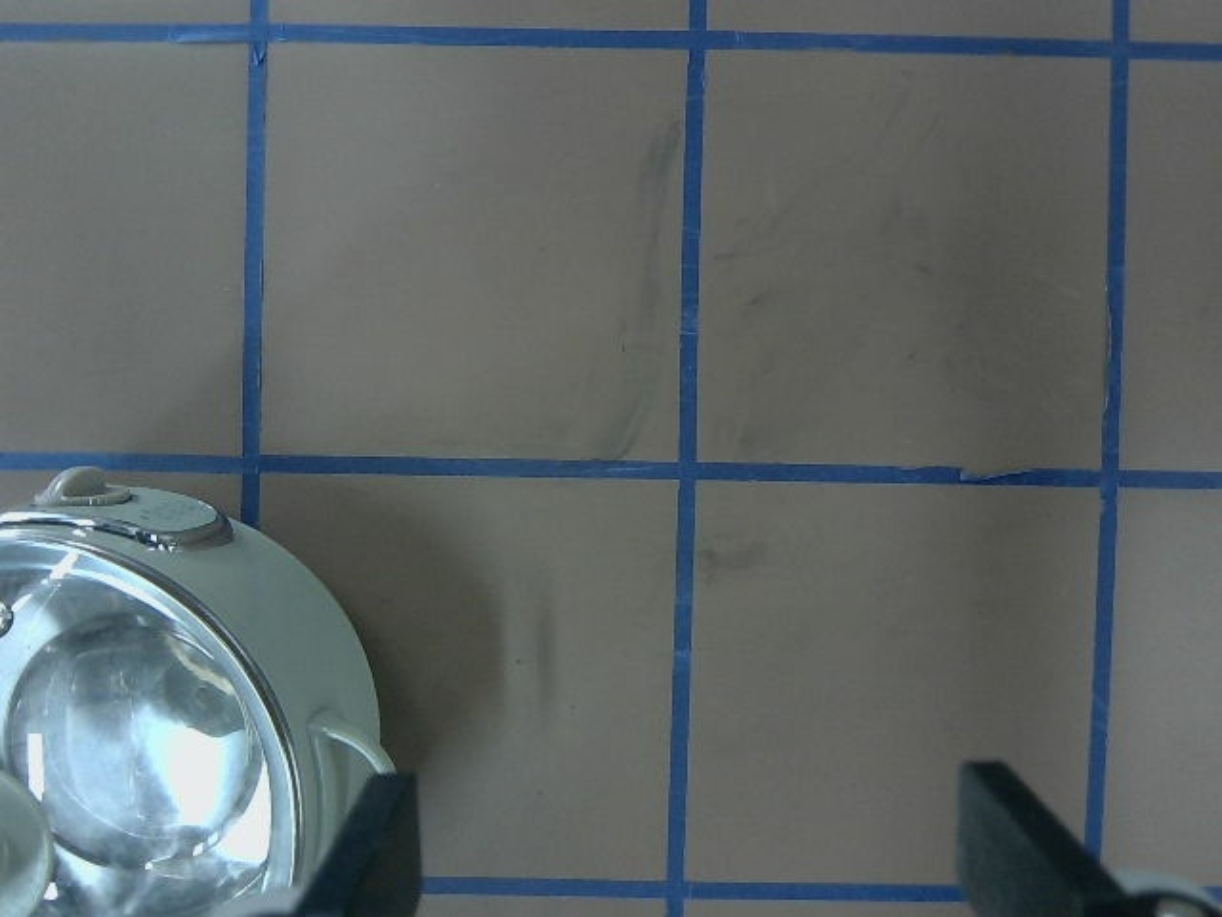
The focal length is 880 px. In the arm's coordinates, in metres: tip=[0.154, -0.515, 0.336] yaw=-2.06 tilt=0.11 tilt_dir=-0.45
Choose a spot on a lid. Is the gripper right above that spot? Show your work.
Lid: at (138, 725)
Where the gripper would land: (642, 575)
Gap right in the picture ≈ -0.258 m
Gap up in the picture ≈ -0.068 m
Picture right, in the arm's axes = (cos(yaw), sin(yaw)) = (cos(-2.06), sin(-2.06)) = (-0.470, -0.883)
Picture up, in the arm's axes = (-sin(yaw), cos(yaw)) = (0.883, -0.470)
Move = gap right × picture right + gap up × picture up = -0.258 × (-0.470, -0.883) + (-0.068) × (0.883, -0.470) = (0.061, 0.260) m
Target = tip + move = (0.154, -0.515) + (0.061, 0.260) = (0.215, -0.255) m
Distance to move = √(0.061² + 0.260²) = 0.267 m
Lined up (within 0.02 m)? 0.267 ≥ 0.02, so no
